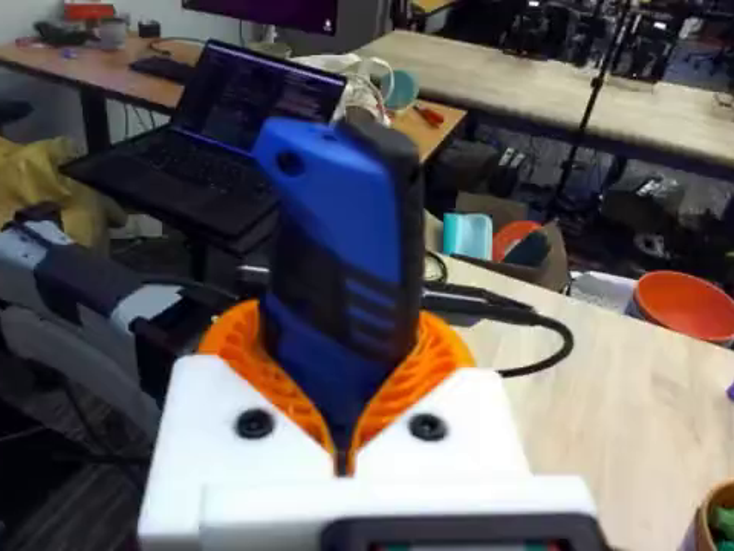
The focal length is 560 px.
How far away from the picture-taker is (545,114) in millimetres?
1905

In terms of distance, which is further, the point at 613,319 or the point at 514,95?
the point at 514,95

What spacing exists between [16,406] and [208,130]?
110.3 cm

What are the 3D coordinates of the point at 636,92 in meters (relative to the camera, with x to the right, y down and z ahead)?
(1.067, -0.727, 2.289)

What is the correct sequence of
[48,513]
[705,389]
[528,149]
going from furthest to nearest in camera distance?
[528,149], [48,513], [705,389]

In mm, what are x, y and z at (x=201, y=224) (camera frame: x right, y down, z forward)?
(-238, -74, 787)

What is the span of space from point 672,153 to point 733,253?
1.889 ft

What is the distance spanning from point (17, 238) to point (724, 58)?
527.5 cm

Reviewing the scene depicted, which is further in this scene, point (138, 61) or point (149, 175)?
point (138, 61)

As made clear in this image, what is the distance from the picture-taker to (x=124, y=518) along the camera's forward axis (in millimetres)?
1339

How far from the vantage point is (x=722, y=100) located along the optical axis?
2.316 meters

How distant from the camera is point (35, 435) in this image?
4.812 ft

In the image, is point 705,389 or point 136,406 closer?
point 136,406

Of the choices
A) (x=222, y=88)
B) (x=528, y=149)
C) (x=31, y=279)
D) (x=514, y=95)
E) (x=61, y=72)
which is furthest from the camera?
(x=528, y=149)

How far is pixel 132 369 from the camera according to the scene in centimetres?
38.6

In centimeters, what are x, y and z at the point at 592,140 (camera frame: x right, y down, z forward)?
(75.7, -45.8, 193.7)

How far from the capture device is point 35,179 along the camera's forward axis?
1369mm

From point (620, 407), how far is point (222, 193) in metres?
0.621

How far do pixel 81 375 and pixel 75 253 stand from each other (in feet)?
0.322

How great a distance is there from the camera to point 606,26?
3466 mm

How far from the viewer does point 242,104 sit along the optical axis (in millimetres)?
983

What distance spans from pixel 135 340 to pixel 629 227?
2.416 m

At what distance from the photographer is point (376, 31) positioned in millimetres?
2628
